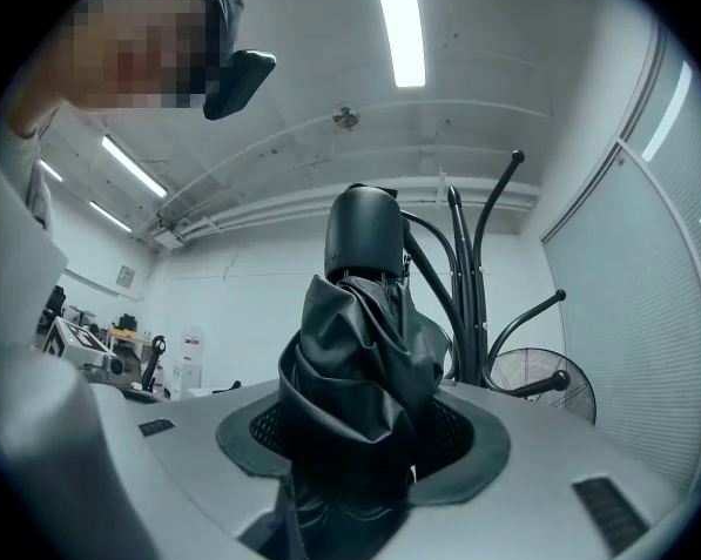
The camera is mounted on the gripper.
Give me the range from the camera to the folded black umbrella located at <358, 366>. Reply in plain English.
Measured from the camera, the folded black umbrella located at <358, 366> is 7.0 centimeters away.
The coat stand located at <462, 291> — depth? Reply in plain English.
The estimated depth of the coat stand located at <462, 291> from the camera is 24.7 centimeters.
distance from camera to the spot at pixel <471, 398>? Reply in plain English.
In this image, the depth of the spot at pixel <471, 398> is roughly 6.4 centimeters.
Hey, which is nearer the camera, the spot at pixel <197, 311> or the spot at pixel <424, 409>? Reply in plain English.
Comparing the spot at pixel <197, 311> with the spot at pixel <424, 409>, the nearer to the camera is the spot at pixel <424, 409>.
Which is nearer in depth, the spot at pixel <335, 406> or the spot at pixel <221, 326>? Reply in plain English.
Out of the spot at pixel <335, 406> and the spot at pixel <221, 326>, closest to the camera is the spot at pixel <335, 406>.
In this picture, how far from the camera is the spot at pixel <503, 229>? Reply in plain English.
The depth of the spot at pixel <503, 229> is 152.0 centimeters.
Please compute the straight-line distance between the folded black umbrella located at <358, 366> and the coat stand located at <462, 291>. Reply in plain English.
The distance from the folded black umbrella located at <358, 366> to the coat stand located at <462, 291> is 24.7 centimeters.
